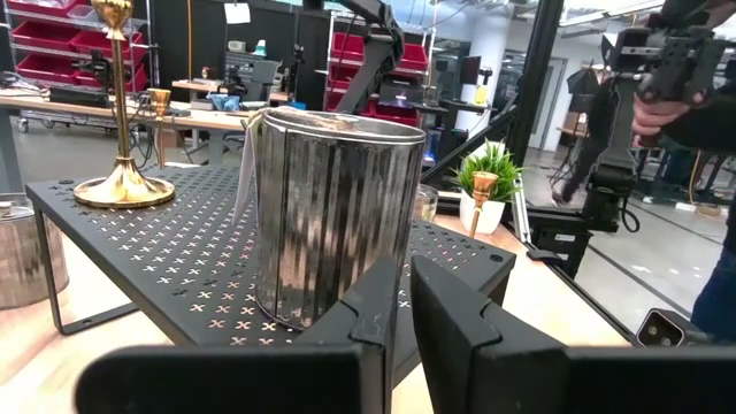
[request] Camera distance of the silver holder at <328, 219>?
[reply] about 0.147 m
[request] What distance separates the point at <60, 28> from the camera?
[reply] about 3.755 m
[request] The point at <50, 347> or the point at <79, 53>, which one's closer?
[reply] the point at <50, 347>
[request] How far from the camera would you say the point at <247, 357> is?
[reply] about 0.035 m
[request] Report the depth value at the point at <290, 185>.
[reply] about 0.147 m
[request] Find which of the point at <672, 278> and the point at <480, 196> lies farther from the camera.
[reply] the point at <672, 278>
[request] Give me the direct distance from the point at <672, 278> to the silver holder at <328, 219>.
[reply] about 3.409 m
